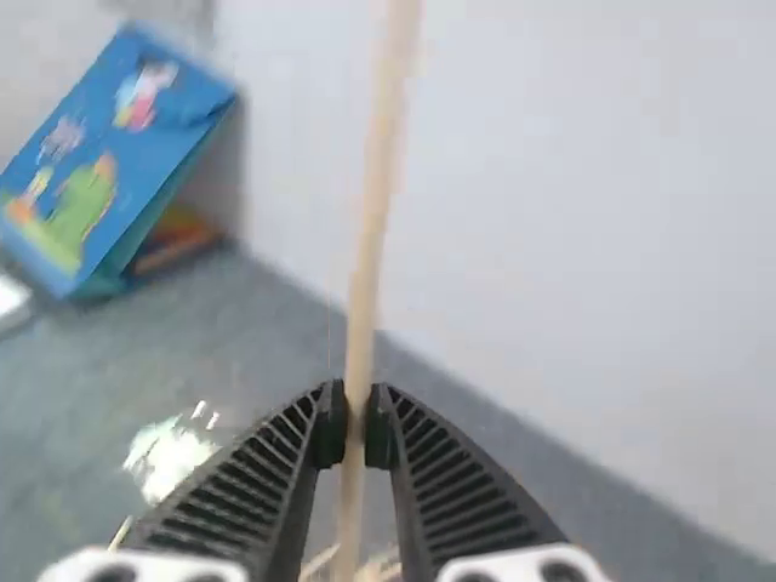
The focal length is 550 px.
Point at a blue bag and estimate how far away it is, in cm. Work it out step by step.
Position in the image: (109, 182)
Edges: (31, 282), (172, 46)
Apparent size = sqrt((172 - 31)**2 + (282 - 46)**2) = 275 px
Actual size ~ 29.8 cm
Depth = focal length * actual size / apparent size = 550 * 29.8 / 275 = 59.6 cm
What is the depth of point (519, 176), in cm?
45.5
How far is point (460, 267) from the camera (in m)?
0.532
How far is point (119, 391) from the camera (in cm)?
47.9
